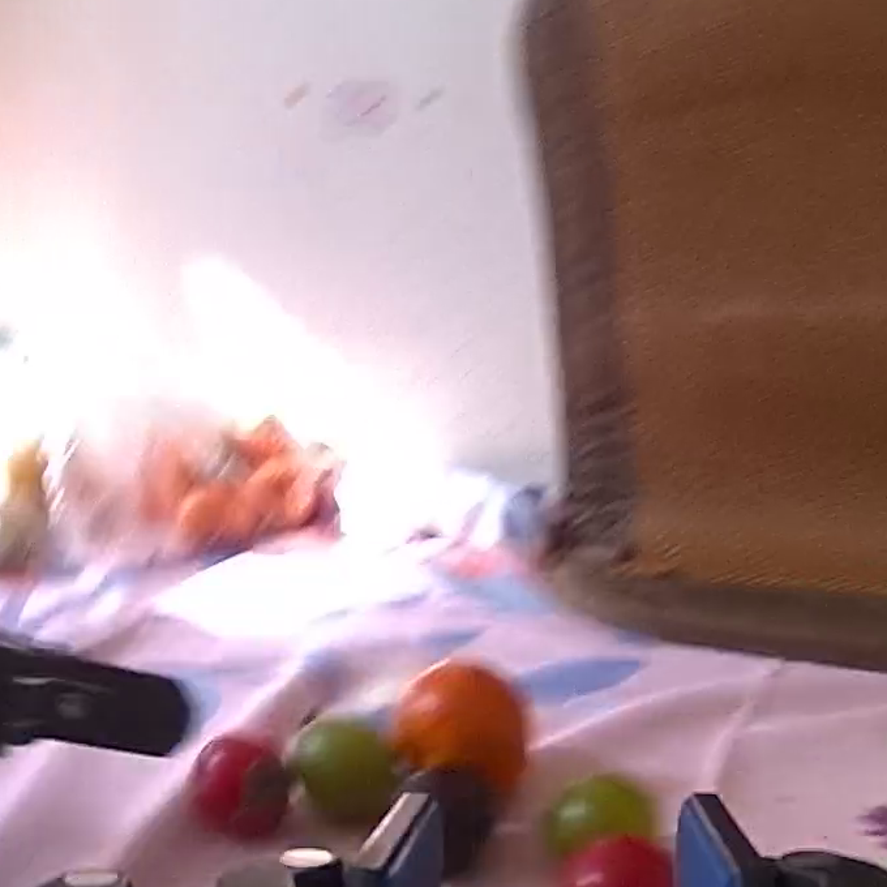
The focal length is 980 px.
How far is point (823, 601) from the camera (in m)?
0.389
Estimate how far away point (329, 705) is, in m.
0.315
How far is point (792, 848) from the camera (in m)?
0.248
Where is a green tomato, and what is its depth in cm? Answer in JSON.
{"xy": [601, 808], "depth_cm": 23.2}
